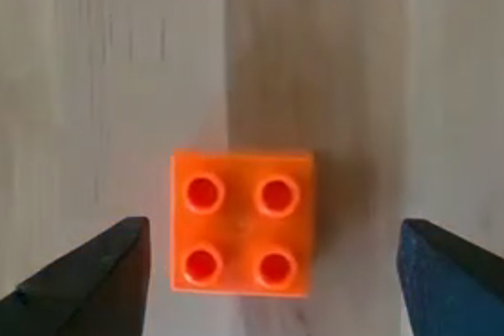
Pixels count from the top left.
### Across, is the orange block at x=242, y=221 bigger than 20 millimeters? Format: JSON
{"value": true}

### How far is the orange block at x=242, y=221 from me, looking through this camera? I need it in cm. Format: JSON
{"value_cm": 12.9}

